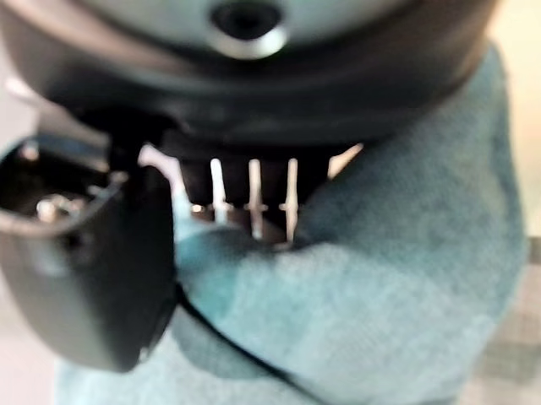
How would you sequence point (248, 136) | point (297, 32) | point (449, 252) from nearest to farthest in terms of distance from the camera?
point (297, 32) → point (248, 136) → point (449, 252)

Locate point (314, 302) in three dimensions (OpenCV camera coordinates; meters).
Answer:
(0.015, 0.031, 0.088)

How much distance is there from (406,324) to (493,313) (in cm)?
3.2

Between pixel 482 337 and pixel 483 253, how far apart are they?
0.032 m

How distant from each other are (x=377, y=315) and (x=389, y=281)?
0.040 feet

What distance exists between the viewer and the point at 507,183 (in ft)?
0.286

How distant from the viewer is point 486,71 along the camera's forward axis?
81mm

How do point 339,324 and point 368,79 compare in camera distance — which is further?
point 339,324

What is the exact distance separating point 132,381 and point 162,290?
0.165ft

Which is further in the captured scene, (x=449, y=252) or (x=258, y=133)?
(x=449, y=252)

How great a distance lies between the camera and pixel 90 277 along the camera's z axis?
2.41 inches

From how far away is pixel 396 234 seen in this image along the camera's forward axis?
0.280ft

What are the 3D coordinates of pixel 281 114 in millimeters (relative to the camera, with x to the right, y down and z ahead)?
(2, -21, 56)

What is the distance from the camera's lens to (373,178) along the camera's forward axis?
0.295ft

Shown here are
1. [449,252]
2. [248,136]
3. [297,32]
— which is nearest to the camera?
[297,32]

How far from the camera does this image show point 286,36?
1.71 inches

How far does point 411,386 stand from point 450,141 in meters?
0.093

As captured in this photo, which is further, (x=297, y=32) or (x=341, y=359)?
(x=341, y=359)

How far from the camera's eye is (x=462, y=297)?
0.085 metres

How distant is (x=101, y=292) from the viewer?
6.4 cm

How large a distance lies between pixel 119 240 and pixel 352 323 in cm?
7.6

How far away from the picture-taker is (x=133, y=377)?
10.2cm

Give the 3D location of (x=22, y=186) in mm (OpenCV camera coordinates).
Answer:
(-62, -6, 63)
